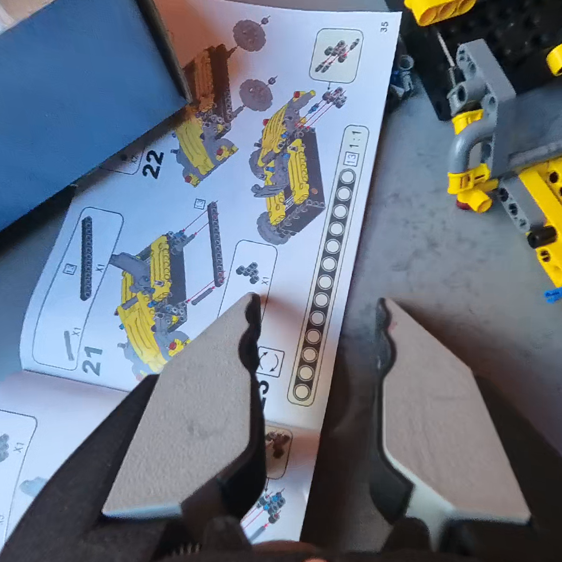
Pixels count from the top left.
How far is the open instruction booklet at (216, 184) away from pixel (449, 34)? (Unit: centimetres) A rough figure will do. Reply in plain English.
I'd say 11 centimeters.
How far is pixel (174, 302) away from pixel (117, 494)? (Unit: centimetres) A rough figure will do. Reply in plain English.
I'd say 10 centimeters.
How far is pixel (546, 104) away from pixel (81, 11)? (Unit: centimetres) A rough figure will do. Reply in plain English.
I'd say 19 centimeters.
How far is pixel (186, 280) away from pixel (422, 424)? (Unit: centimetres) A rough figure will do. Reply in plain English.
I'd say 12 centimeters.
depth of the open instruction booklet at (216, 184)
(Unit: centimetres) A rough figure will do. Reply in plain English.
Looks like 17 centimeters.
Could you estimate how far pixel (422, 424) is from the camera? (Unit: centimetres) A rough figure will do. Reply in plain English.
Close to 7 centimeters.
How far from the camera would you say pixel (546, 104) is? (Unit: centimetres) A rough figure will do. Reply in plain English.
Around 17 centimeters.
